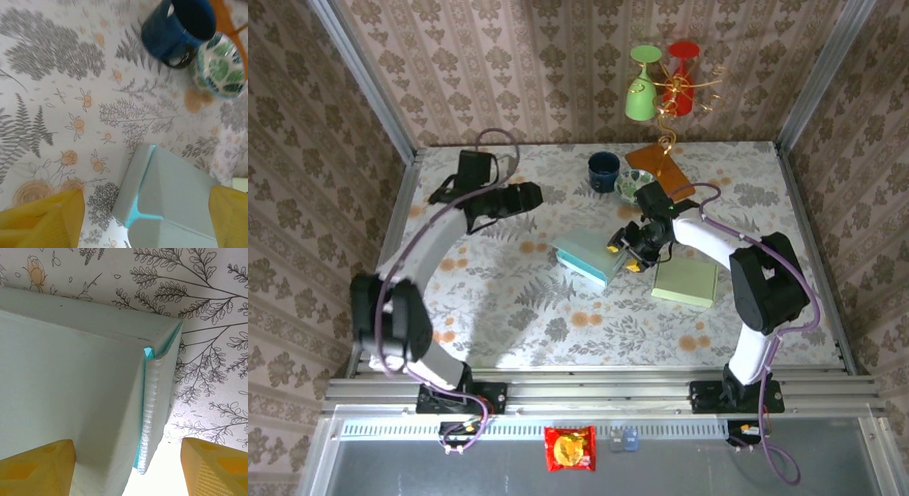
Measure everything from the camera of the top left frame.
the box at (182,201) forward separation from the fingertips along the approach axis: 0.094 metres.
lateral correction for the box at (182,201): Right.
